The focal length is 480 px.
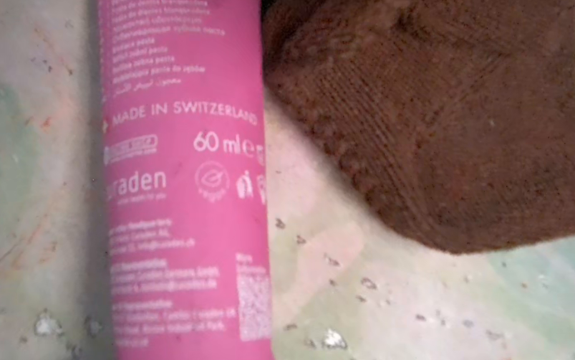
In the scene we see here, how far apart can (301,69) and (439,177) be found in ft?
0.129

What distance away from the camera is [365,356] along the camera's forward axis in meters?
0.114

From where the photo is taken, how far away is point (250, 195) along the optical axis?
0.094m

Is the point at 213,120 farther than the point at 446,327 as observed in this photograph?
No

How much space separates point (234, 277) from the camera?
89 mm

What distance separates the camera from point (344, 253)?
114 millimetres

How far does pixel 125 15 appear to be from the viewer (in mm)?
89

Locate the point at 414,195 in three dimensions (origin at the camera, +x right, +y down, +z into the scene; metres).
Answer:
(0.027, 0.002, 0.114)

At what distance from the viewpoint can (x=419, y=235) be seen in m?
0.115

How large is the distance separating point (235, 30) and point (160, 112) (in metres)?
0.022

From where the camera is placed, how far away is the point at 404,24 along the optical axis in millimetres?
113

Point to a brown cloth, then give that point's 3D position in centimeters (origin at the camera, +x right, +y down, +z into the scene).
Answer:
(440,97), at (3.4, -1.8, 11.7)

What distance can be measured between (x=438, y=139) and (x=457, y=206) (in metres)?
0.014

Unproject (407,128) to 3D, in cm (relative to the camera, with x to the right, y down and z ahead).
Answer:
(2.6, -1.1, 11.4)

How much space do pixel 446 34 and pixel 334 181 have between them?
4.1cm

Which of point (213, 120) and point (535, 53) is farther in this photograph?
point (535, 53)

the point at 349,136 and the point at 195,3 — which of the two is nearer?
the point at 195,3

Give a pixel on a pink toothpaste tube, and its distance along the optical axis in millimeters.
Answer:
(185, 135), 87 millimeters

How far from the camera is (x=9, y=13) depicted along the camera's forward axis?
0.099 meters
